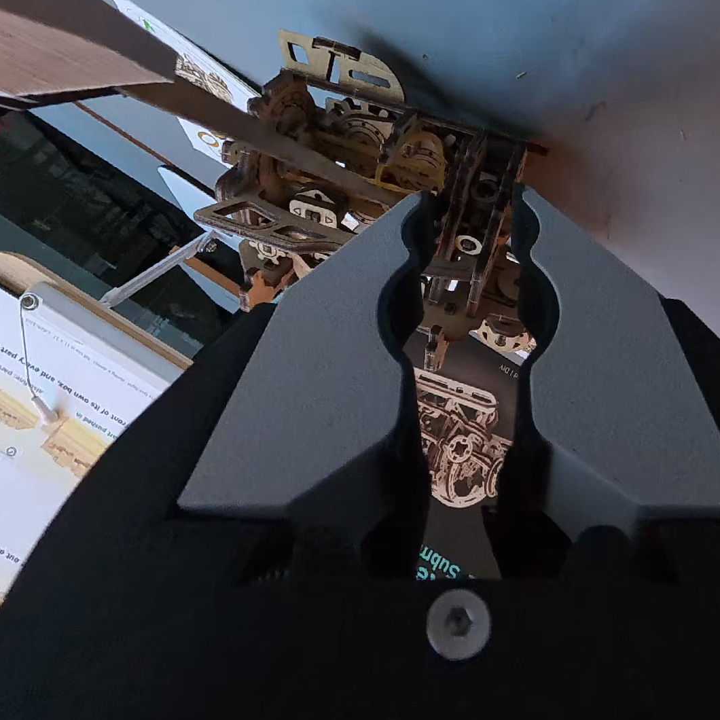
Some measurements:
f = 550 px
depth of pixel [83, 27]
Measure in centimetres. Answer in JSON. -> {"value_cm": 7.8}
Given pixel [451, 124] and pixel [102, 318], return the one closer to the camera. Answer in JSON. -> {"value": "pixel [451, 124]"}
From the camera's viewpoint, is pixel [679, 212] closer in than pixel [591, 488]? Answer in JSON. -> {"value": false}
